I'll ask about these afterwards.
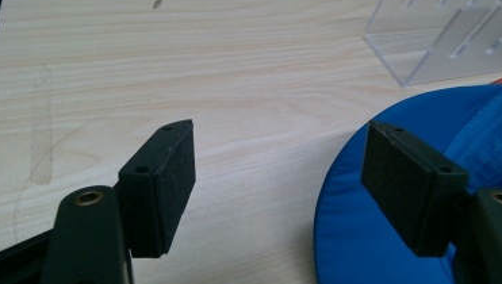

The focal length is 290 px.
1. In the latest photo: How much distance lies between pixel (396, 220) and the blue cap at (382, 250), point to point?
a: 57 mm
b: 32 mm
a: 57 mm
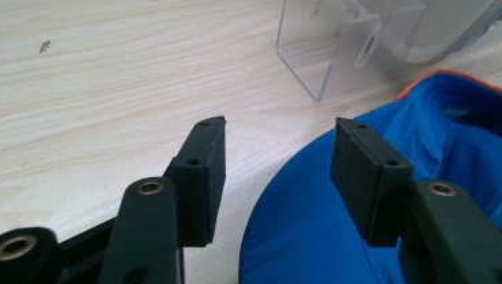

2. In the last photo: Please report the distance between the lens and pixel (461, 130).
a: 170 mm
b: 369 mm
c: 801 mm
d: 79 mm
a: 170 mm
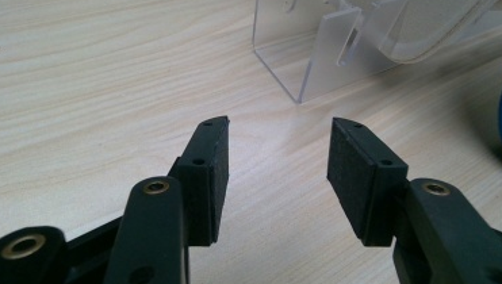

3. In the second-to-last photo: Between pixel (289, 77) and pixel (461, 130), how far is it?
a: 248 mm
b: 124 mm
b: 124 mm
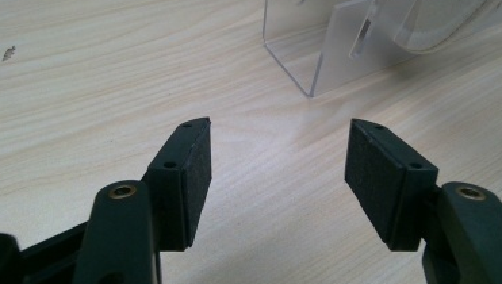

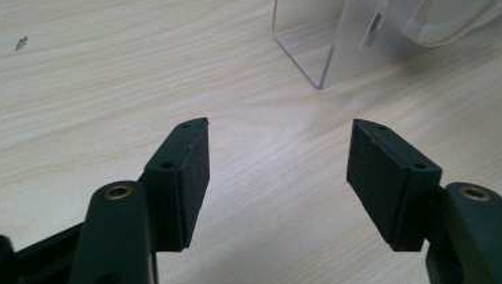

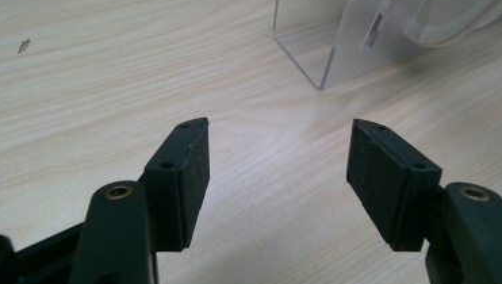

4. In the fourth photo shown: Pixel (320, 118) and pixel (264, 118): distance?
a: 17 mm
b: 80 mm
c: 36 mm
c: 36 mm
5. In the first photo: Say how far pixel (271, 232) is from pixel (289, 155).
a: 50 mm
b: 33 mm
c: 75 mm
a: 50 mm
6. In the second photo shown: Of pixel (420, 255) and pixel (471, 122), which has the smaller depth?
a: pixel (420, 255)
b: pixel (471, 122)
a: pixel (420, 255)
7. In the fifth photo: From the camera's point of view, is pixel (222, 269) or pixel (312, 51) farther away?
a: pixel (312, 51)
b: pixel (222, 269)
a: pixel (312, 51)
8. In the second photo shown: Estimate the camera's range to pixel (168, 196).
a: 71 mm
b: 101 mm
a: 71 mm
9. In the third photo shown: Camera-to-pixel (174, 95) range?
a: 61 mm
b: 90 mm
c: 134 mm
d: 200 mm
d: 200 mm
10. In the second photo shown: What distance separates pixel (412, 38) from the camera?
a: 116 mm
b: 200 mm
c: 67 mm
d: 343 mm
b: 200 mm
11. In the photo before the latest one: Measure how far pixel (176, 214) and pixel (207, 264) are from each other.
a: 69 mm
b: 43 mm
a: 69 mm
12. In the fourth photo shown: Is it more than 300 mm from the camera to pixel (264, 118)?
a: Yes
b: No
b: No
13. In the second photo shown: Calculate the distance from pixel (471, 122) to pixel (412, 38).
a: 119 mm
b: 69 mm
b: 69 mm
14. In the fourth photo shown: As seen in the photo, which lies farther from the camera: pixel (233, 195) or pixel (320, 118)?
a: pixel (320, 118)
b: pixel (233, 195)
a: pixel (320, 118)
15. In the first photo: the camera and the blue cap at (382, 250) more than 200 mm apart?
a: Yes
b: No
b: No
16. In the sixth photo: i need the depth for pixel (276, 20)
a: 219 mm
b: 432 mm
a: 219 mm
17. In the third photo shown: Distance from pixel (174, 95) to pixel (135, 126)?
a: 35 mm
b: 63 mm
a: 35 mm
